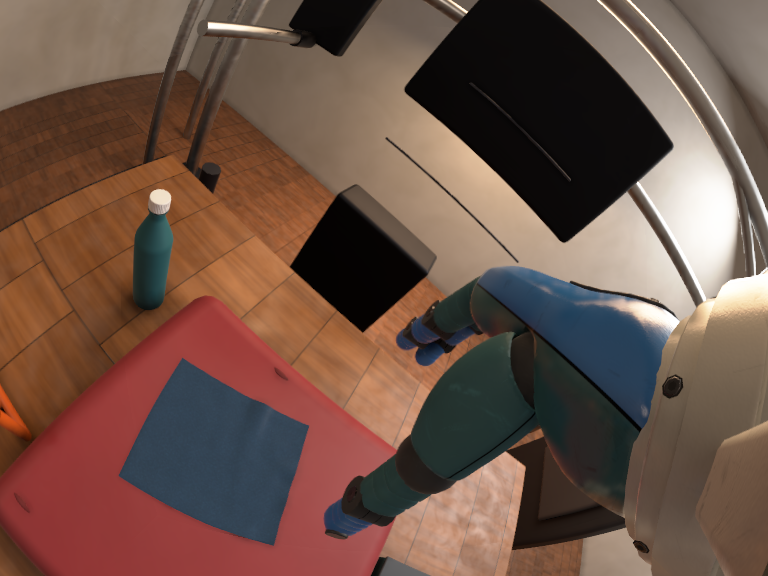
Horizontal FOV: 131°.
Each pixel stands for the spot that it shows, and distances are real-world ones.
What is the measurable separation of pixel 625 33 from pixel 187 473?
2.423 m

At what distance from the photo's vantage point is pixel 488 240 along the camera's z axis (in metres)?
2.139

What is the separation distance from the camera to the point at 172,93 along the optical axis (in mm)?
1953

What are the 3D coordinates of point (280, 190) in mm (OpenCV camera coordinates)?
(-676, -637, 2058)

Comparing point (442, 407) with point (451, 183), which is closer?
point (442, 407)

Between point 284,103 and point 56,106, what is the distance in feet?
5.589

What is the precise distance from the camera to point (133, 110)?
1618 mm

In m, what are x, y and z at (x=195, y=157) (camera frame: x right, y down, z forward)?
(-1.026, -0.710, 1.532)

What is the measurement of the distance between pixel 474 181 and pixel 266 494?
2.006 m

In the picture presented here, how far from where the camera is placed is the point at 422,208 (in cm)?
220.0

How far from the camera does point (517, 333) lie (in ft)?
0.297

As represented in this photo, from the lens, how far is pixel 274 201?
1964mm

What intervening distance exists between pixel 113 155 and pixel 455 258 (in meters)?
2.306

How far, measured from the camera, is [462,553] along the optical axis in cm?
50.1

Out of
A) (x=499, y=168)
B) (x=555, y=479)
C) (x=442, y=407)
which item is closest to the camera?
(x=442, y=407)

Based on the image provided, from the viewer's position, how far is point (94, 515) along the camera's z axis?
0.659 feet

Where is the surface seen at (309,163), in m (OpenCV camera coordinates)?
(-0.552, -0.922, 2.328)

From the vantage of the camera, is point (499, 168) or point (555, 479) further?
point (555, 479)

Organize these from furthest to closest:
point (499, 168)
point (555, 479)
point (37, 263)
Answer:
point (555, 479), point (499, 168), point (37, 263)

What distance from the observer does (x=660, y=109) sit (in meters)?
1.271

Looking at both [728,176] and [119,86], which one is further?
[119,86]

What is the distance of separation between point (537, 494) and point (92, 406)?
161.3 cm

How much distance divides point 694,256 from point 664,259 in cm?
25.1
